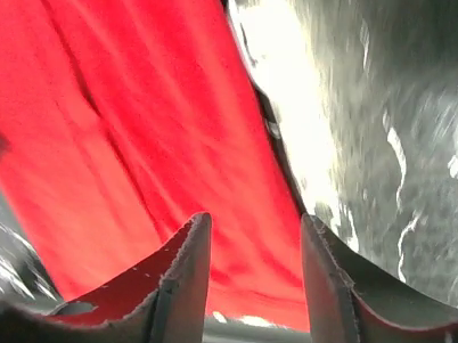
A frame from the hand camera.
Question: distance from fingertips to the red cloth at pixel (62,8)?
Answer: 188 mm

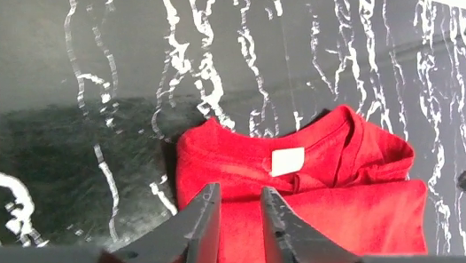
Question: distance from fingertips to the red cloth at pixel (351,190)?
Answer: 169 mm

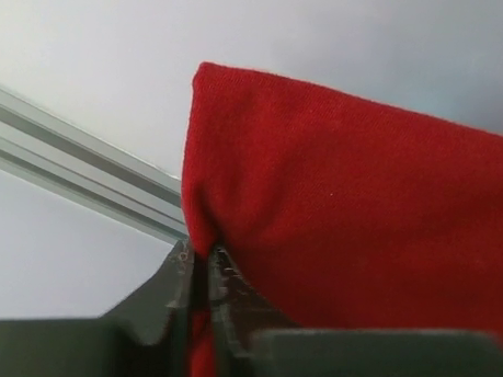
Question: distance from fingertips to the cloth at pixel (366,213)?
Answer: 56 mm

